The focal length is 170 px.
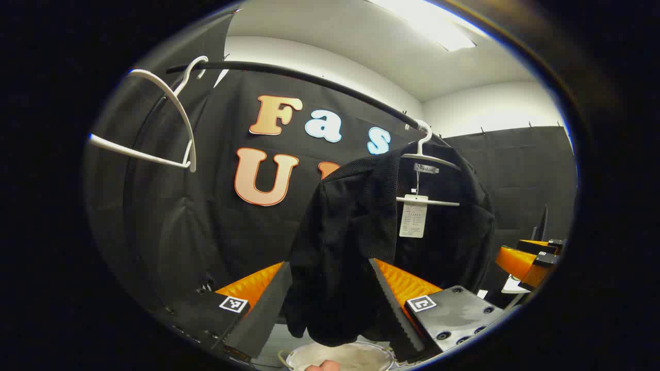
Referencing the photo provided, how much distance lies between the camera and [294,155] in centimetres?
82.3

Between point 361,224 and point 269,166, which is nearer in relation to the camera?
point 361,224

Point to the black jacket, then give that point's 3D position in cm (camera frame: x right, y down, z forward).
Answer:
[356, 242], at (4.5, 10.5, 25.9)

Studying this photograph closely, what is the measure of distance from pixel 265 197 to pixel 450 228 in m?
0.721

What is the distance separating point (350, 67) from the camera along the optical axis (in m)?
1.451

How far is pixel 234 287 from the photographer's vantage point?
0.079 meters

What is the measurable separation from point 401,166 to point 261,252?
732 mm

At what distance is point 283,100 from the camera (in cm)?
85.6

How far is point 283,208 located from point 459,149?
1.479 metres

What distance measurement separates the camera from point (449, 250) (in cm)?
24.1

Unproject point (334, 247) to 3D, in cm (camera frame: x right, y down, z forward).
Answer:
(0.9, 11.5, 26.4)

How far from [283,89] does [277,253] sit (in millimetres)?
1095

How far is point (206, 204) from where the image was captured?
62.8cm

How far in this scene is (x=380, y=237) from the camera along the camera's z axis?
24.3 centimetres

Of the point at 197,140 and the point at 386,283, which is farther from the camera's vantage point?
the point at 197,140

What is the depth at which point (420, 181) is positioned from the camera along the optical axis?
0.962 ft

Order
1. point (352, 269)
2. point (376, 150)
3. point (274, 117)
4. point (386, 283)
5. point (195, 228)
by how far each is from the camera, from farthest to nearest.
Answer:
point (376, 150) → point (274, 117) → point (195, 228) → point (352, 269) → point (386, 283)

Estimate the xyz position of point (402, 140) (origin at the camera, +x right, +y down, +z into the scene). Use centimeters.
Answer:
(55.3, -39.7, 110.8)
